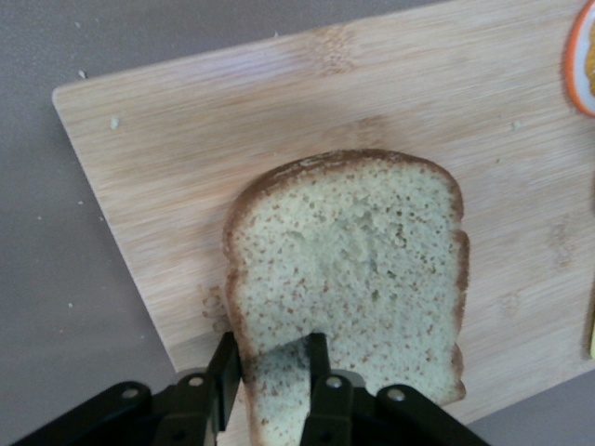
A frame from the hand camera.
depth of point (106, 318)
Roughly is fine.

0.16 metres

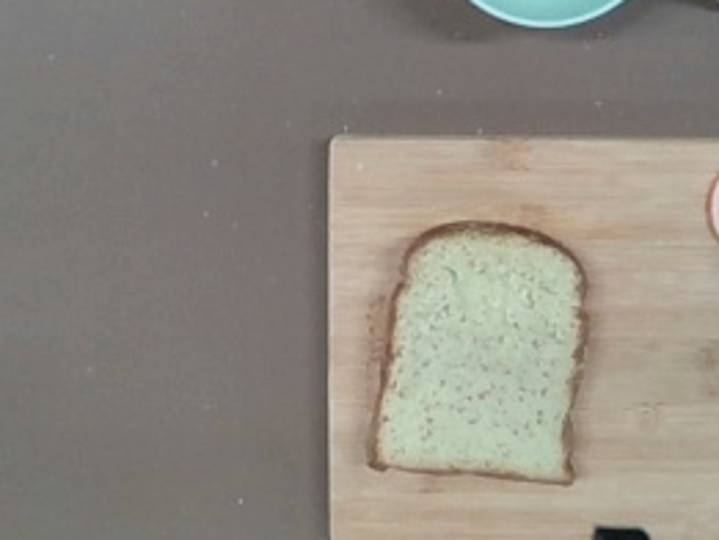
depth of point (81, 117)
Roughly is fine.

0.59 metres

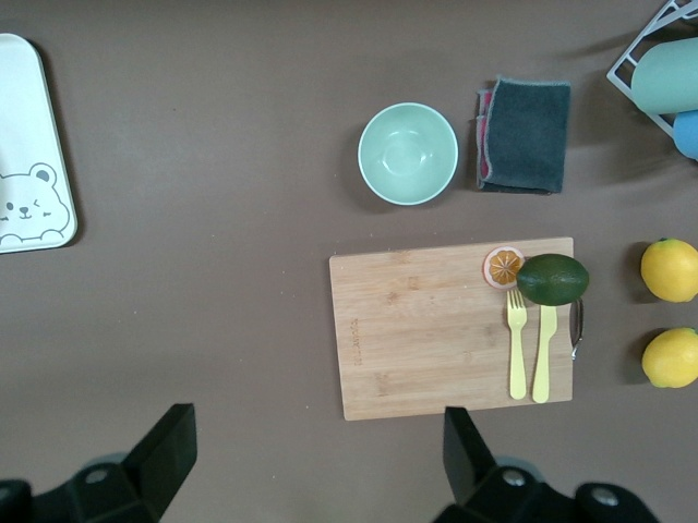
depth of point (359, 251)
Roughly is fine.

0.58 metres

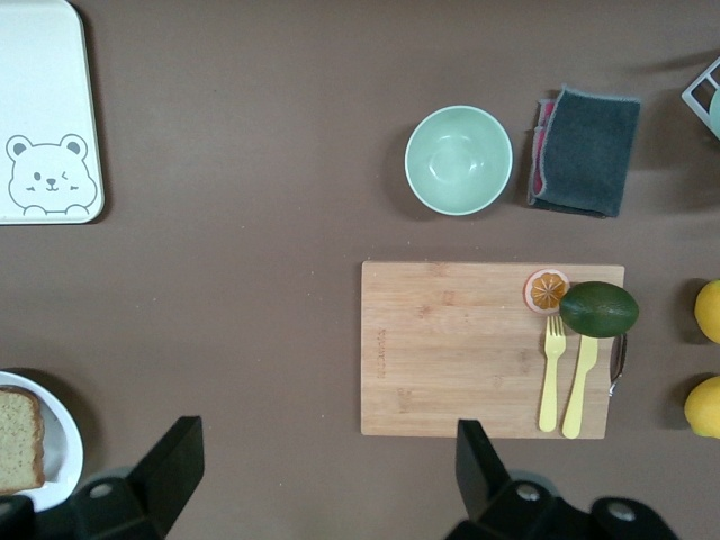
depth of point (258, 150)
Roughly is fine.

0.55 metres

